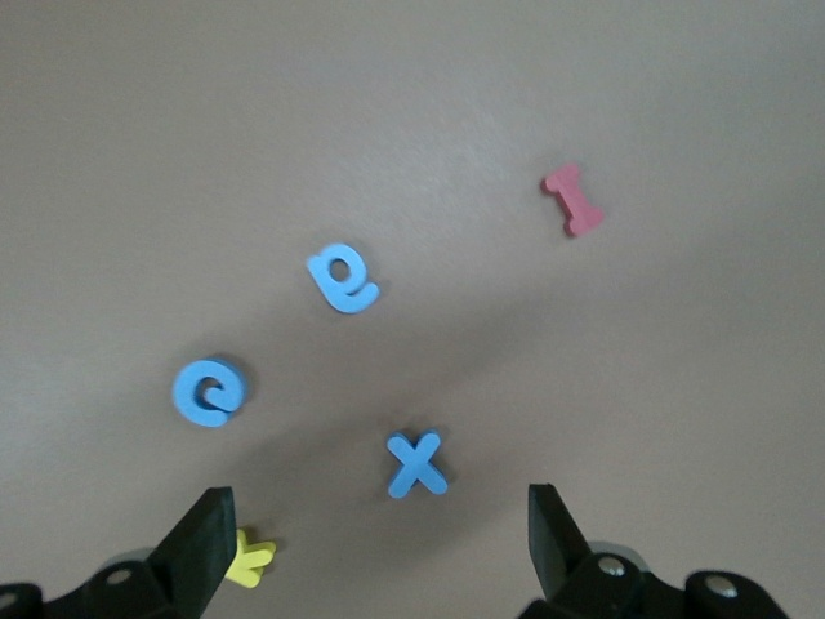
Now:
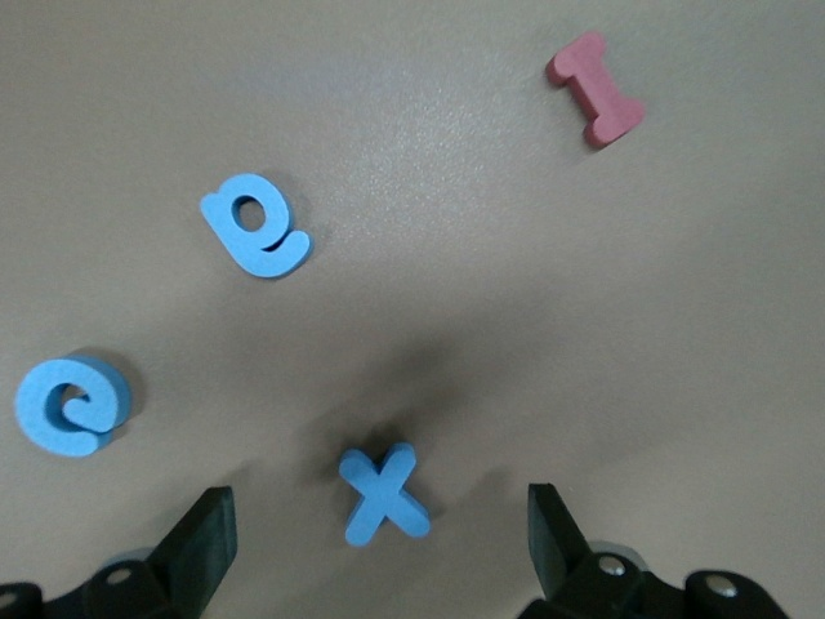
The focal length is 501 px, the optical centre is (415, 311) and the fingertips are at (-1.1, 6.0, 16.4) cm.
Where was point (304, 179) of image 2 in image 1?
[375, 248]
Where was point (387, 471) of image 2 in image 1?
[420, 448]
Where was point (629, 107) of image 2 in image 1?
[595, 211]
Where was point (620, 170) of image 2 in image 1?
[587, 251]
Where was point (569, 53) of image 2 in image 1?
[555, 175]
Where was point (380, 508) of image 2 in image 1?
[414, 473]
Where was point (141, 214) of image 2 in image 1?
[265, 267]
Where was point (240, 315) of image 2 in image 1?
[326, 336]
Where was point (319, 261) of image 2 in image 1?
[382, 302]
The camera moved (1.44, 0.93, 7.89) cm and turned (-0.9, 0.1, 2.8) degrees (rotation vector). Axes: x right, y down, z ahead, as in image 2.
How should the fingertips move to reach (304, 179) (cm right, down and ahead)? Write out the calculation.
In image 1: (375, 248)
Lens distortion: small
Without the rotation = (375, 248) rotated by (0.9, -0.1, -2.8) degrees = (371, 242)
Parallax in x = 371 - 304 = 67 px
Pixels from centre = 371 - 415 = -44 px
Depth = (focal length · move right - pixels from centre · move ahead) / parallax = (501 · 1.44 - (-44) · 7.89) / 67 = (721.44 - (-347.16)) / 67 = 1068.6 / 67 = 15.9 cm
Right of the camera = (x - centre x) · depth / focal length = (304 - 415) · 15.9 / 501 = -3.5 cm
Down from the camera = (y - centre y) · depth / focal length = (179 - 311) · 15.9 / 501 = -4.2 cm
From the fingertips = (right, down, depth) - fingertips = (-3.5, -4.2, 15.9) - (-1.1, 6.0, 16.4) = (-2.4, -10.2, -0.5) cm
If I closed now, would that point be between the fingertips? no
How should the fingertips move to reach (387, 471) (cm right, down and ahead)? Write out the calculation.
In image 1: (420, 448)
Lens distortion: small
Without the rotation = (420, 448) rotated by (0.9, -0.1, -2.8) degrees = (426, 439)
Parallax in x = 426 - 387 = 39 px
Pixels from centre = 426 - 415 = 11 px
Depth = (focal length · move right - pixels from centre · move ahead) / parallax = (501 · 1.44 - 11 · 7.89) / 39 = (721.44 - 86.79) / 39 = 634.65 / 39 = 16.3 cm
Right of the camera = (x - centre x) · depth / focal length = (387 - 415) · 16.3 / 501 = -0.9 cm
Down from the camera = (y - centre y) · depth / focal length = (471 - 311) · 16.3 / 501 = 5.2 cm
From the fingertips = (right, down, depth) - fingertips = (-0.9, 5.2, 16.3) - (-1.1, 6.0, 16.4) = (0.2, -0.8, -0.1) cm
If I closed now, would that point be between the fingertips? yes
